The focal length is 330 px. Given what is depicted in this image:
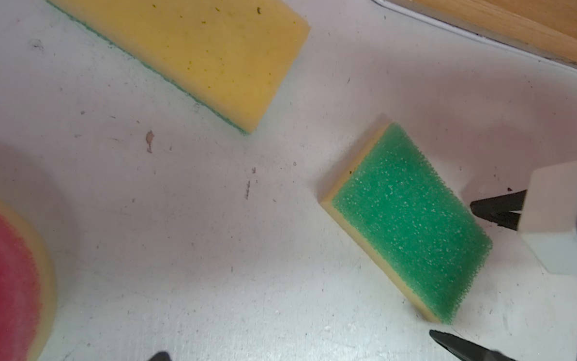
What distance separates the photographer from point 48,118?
170 mm

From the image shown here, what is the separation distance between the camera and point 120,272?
17.0cm

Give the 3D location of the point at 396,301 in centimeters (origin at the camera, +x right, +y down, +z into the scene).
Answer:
(7.4, 7.6, 21.0)

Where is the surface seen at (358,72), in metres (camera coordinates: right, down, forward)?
(0.050, -0.069, 0.222)

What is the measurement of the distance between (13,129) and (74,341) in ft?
0.315

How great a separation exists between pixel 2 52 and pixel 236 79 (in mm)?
105

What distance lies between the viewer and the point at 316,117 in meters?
0.209

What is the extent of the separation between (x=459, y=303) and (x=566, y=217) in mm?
131

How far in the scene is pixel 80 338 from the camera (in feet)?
0.534

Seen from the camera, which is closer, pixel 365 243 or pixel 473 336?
pixel 365 243

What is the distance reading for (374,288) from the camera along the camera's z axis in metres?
0.207

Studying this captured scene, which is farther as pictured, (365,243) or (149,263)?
(365,243)

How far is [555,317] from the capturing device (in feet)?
0.835

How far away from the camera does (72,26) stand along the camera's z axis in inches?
6.95

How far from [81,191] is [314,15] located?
0.165 metres

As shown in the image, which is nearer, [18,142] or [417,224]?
[18,142]

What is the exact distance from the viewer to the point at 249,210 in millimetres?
190
